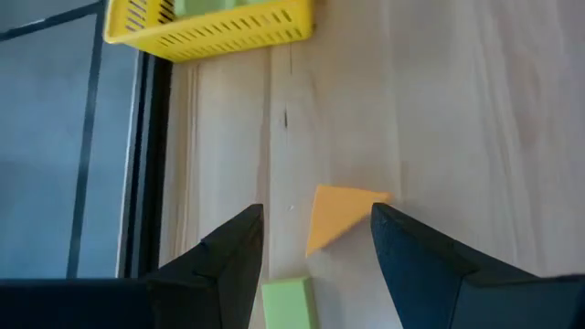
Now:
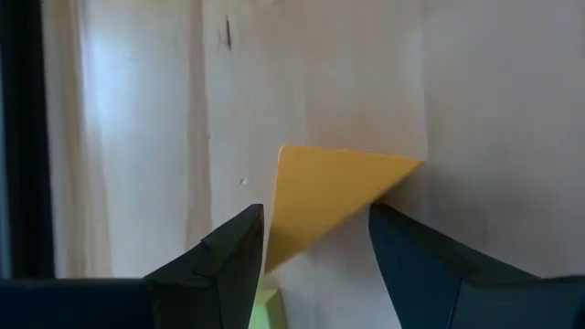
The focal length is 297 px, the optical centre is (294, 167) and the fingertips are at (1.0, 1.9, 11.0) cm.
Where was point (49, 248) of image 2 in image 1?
[156, 252]
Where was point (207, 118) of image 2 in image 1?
[270, 170]
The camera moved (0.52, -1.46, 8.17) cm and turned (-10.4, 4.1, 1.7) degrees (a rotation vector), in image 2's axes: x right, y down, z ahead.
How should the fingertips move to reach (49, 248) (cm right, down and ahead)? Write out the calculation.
In image 1: (156, 252)
Lens distortion: small
Without the rotation = (156, 252) rotated by (10.4, -4.1, -1.7) degrees = (137, 202)
Disparity in x = 137 - 49 = 88 px
Pixels from centre = 137 - 294 = -157 px
Depth = (focal length × move right - pixels from centre × move ahead) / disparity = (297 × 0.52 - (-157) × 8.17) / 88 = (154.44 - (-1282.69)) / 88 = 1437.13 / 88 = 16.3 cm
Right of the camera ≈ -13.6 cm
Down from the camera ≈ 4.5 cm
From the fingertips = (right, down, depth) - fingertips = (-13.6, 4.5, 16.3) - (1.0, 1.9, 11.0) = (-14.6, 2.6, 5.3) cm
Would the fingertips close on that exact spot? no
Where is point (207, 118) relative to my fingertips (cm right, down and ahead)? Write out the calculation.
In image 1: (270, 170)
Lens distortion: small
Without the rotation = (270, 170) rotated by (10.4, -4.1, -1.7) degrees = (247, 116)
Disparity in x = 247 - 207 = 40 px
Pixels from centre = 247 - 294 = -47 px
Depth = (focal length × move right - pixels from centre × move ahead) / disparity = (297 × 0.52 - (-47) × 8.17) / 40 = (154.44 - (-383.99)) / 40 = 538.43 / 40 = 13.5 cm
Right of the camera = (x - centre x) × depth / focal length = (207 - 294) × 13.5 / 297 = -4.0 cm
Down from the camera = (y - centre y) × depth / focal length = (118 - 167) × 13.5 / 297 = -2.2 cm
From the fingertips = (right, down, depth) - fingertips = (-4.0, -2.2, 13.5) - (1.0, 1.9, 11.0) = (-5.0, -4.1, 2.5) cm
Would the fingertips close on that exact spot? no
